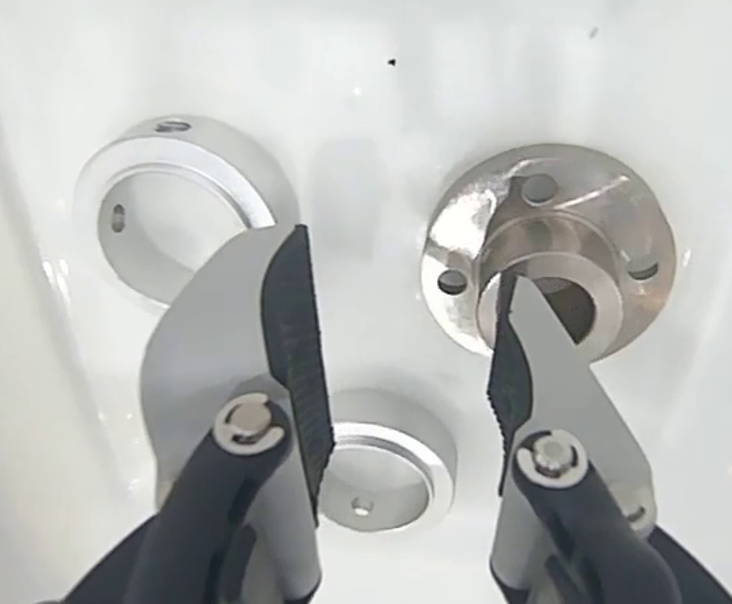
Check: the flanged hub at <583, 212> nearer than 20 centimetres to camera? Yep.
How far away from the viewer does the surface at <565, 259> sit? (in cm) 13.3 centimetres.
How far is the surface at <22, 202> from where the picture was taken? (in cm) 16.8 centimetres.
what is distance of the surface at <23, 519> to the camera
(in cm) 24.9 centimetres.
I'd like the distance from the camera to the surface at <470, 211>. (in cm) 14.0 centimetres.
